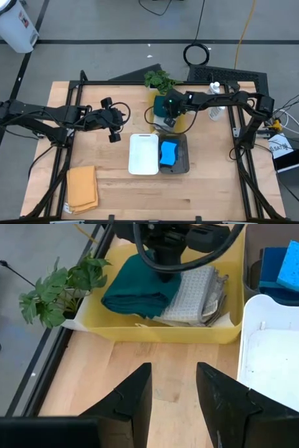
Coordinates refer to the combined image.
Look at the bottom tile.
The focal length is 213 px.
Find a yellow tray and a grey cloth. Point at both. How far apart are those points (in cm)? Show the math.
Yellow tray: pixel (137, 329), depth ≈ 32.4 cm
Grey cloth: pixel (193, 294), depth ≈ 32.3 cm
Difference across the image ≈ 10.1 cm
Depth difference = 32.4 - 32.3 = 0.1 cm
Total distance = √(difference across the image² + depth difference²) = √(10.1² + 0.1²) = 10.1 cm
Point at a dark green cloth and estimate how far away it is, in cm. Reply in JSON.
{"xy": [137, 289], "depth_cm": 33.0}
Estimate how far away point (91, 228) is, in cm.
221.6
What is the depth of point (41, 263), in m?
2.271
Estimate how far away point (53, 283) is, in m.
0.330
